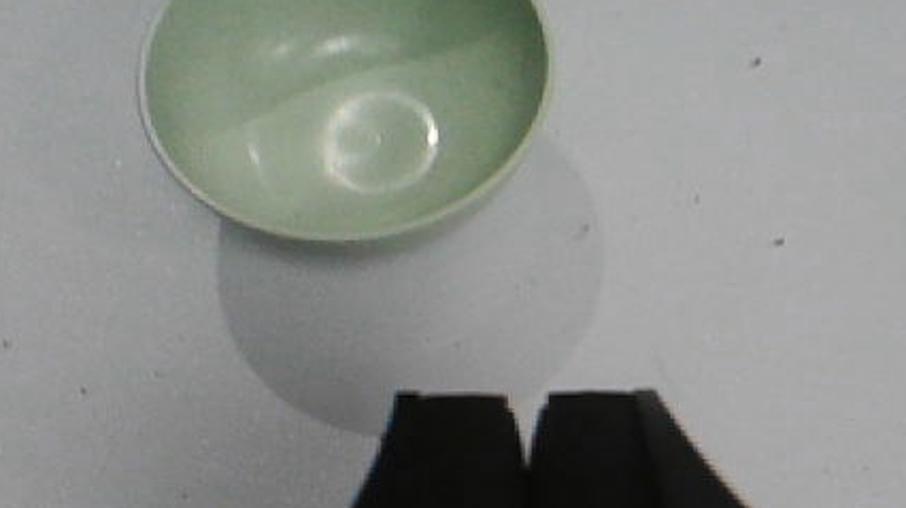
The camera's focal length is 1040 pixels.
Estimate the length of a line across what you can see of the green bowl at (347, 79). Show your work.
Physical size ≈ 13.5 cm
Edges: (143, 76), (547, 76)
Size in the image = 547 - 143 = 404 px
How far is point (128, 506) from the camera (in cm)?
33.1
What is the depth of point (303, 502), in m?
0.333
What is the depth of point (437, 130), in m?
0.402
